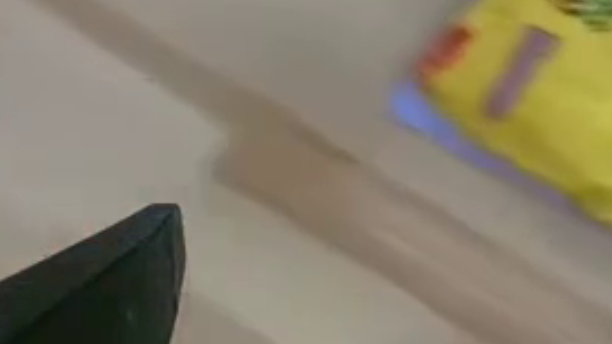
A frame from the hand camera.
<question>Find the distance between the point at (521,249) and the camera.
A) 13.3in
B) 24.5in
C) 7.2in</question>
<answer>C) 7.2in</answer>
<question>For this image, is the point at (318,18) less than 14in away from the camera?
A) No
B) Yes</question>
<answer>B) Yes</answer>
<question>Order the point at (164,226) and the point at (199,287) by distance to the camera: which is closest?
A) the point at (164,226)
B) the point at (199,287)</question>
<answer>A) the point at (164,226)</answer>
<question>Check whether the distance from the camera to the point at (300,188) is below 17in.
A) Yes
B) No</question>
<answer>A) Yes</answer>
